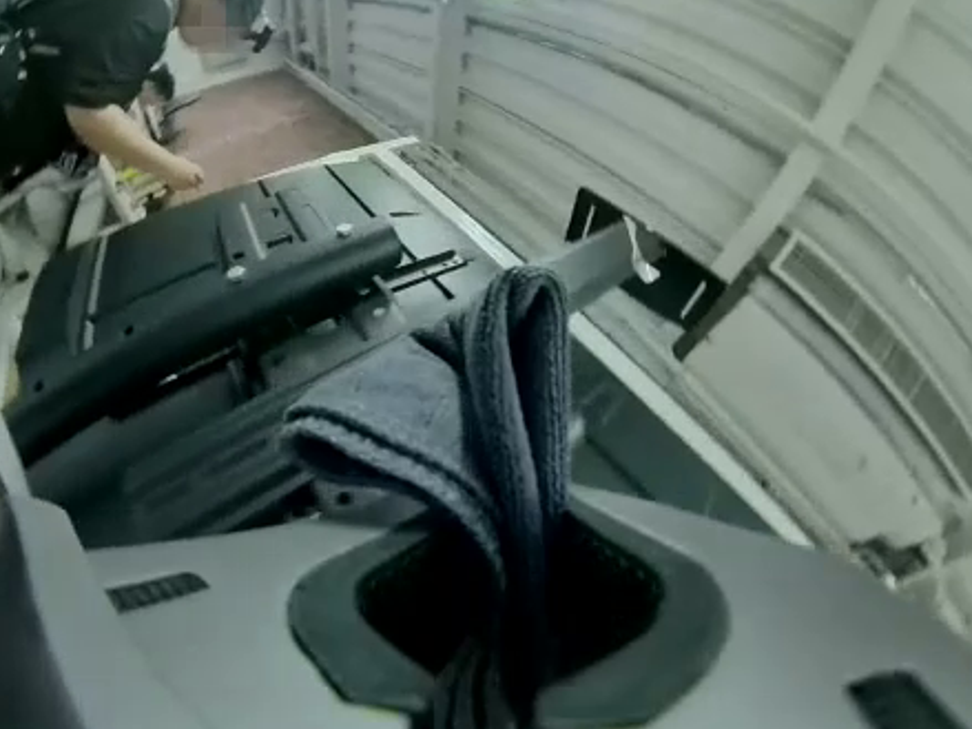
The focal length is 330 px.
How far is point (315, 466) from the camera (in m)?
0.083
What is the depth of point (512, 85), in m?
1.758
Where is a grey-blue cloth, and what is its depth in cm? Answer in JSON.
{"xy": [452, 417], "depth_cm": 9.1}
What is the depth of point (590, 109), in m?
1.497
